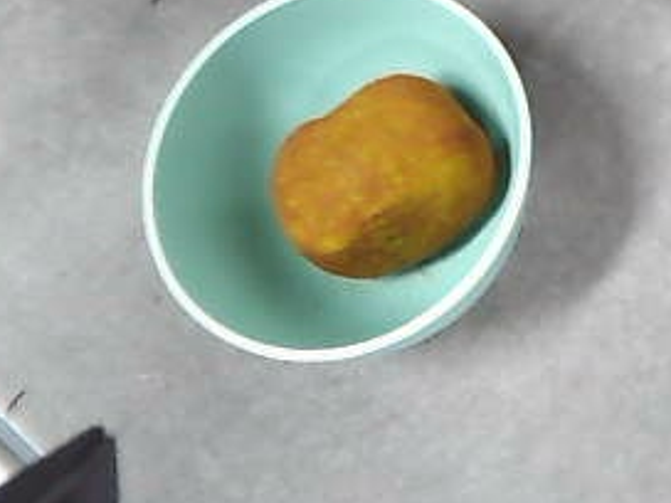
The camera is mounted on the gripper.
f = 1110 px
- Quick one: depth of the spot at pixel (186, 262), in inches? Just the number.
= 13.6
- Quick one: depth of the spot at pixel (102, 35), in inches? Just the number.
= 17.4
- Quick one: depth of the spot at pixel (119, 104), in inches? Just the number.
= 16.9
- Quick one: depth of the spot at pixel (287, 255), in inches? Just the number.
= 14.7
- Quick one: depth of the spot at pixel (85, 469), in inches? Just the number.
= 4.6
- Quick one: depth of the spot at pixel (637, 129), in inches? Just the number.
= 13.9
